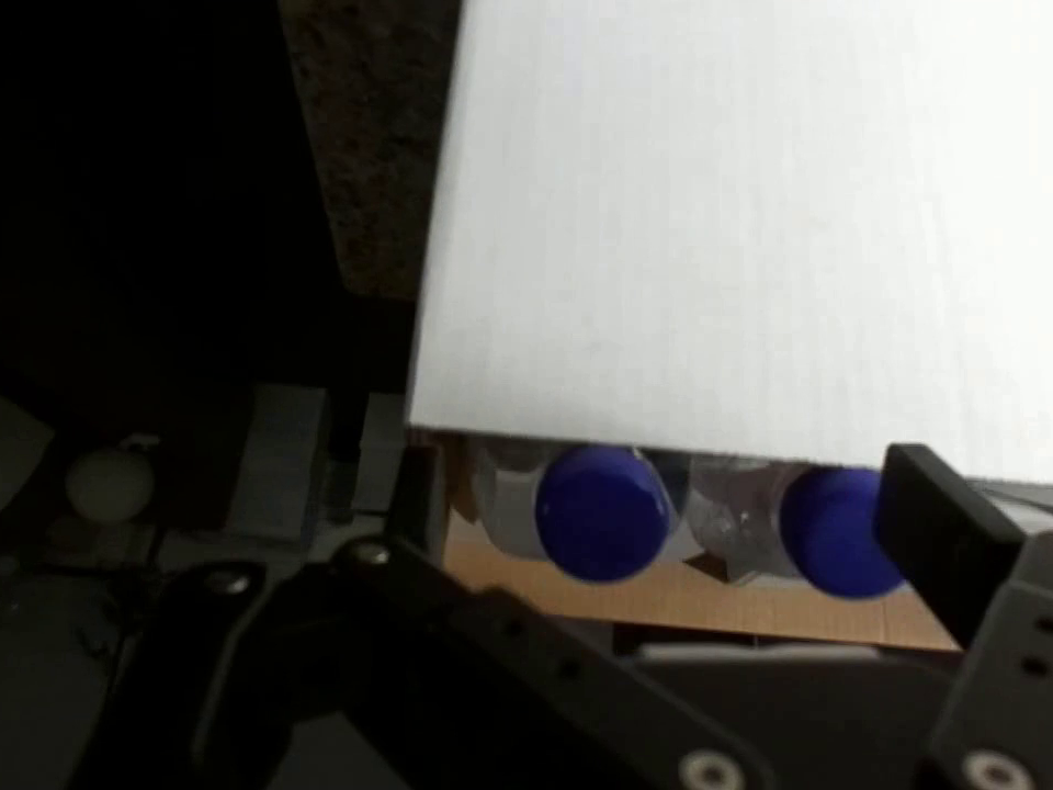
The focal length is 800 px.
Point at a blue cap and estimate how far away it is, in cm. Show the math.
Location: (601, 497)
Edges: (535, 514), (671, 514)
Size in pixels = 671 - 535 = 136 px
True size ≈ 3.1 cm
Distance = focal length * true size / size in pixels = 800 * 3.1 / 136 = 18.2 cm
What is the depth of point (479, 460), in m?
0.321
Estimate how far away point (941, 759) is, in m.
0.072
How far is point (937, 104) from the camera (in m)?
0.243
